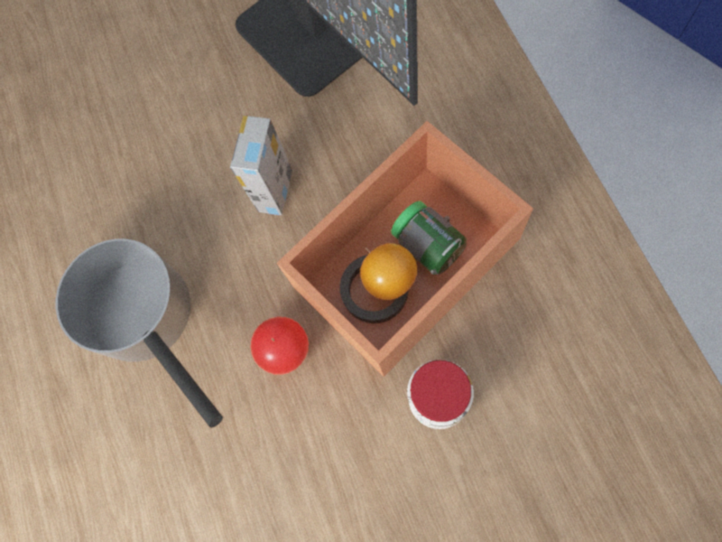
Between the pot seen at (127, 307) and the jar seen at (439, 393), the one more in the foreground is the jar.
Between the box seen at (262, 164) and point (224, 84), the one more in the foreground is the box seen at (262, 164).
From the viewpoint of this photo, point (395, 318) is 38.4 inches away.
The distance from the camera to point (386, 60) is 35.9 inches.
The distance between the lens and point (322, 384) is 37.7 inches.
